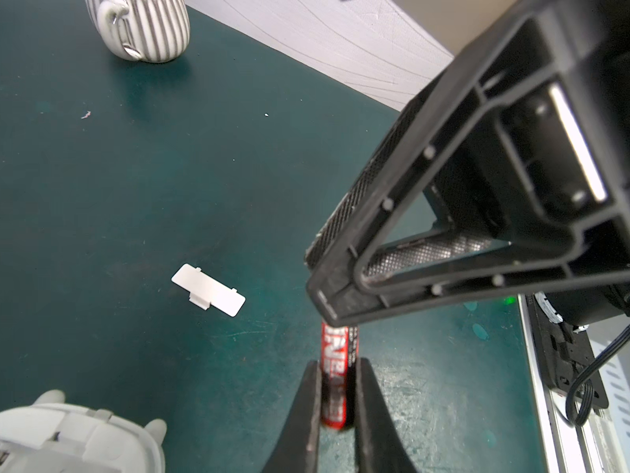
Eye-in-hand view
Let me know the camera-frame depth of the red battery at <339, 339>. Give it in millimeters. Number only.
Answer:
87
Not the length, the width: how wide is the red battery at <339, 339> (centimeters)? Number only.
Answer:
1.1
